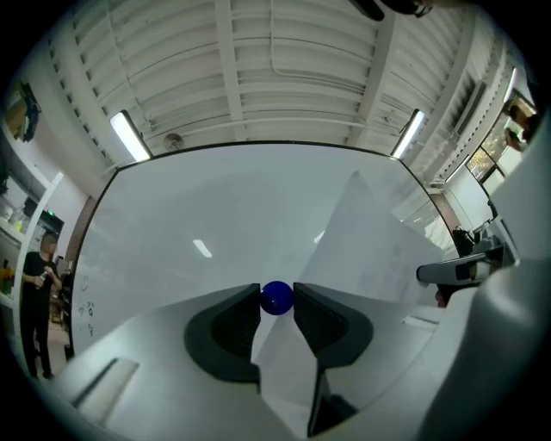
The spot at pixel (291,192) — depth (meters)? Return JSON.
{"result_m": 0.237}
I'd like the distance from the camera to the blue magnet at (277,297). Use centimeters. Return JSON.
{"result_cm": 9.1}
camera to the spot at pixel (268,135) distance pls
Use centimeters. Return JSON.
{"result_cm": 139.5}
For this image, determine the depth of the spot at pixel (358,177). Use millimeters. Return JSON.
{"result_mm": 293}
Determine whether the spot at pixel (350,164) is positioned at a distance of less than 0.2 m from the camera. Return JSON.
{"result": false}
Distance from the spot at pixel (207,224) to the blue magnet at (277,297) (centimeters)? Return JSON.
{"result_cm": 15.5}
